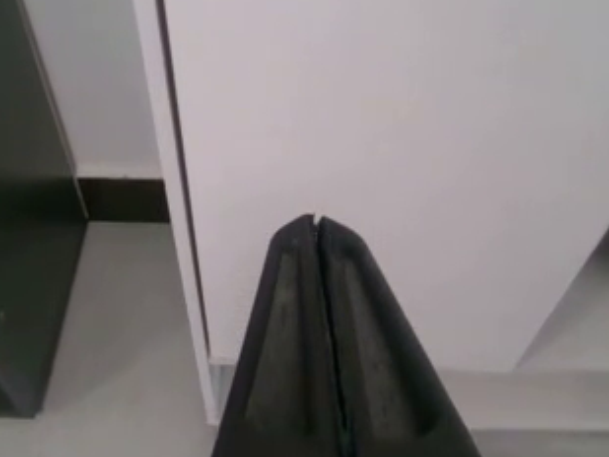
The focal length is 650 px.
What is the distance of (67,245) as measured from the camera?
714 mm

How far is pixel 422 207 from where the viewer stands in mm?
388

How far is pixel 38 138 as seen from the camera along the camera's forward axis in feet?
2.063

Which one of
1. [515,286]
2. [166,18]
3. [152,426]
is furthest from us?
[152,426]

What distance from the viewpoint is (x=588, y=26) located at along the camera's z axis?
300 mm

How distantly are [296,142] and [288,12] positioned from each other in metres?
0.077

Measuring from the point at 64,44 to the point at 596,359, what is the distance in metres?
0.564

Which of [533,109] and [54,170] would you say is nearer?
[533,109]

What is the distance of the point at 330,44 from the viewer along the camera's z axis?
0.997ft

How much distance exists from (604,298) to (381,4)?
1.332ft

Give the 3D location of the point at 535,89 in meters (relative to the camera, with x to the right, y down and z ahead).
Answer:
(0.112, -0.068, 0.325)

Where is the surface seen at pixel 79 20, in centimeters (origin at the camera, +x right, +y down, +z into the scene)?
(-21.2, -19.5, 60.2)

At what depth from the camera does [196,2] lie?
0.942 feet

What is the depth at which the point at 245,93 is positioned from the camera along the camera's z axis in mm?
324

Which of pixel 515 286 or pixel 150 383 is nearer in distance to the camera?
pixel 515 286

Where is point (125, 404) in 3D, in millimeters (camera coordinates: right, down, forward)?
(-185, 181, 641)

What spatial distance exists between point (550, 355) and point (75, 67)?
1.709 ft

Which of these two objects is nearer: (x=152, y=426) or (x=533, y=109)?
(x=533, y=109)

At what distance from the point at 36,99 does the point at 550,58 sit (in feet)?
1.610

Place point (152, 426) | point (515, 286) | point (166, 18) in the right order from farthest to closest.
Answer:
point (152, 426)
point (515, 286)
point (166, 18)

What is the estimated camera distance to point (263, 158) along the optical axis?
358 mm

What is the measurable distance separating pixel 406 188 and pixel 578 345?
27.7 centimetres

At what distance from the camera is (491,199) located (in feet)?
1.263
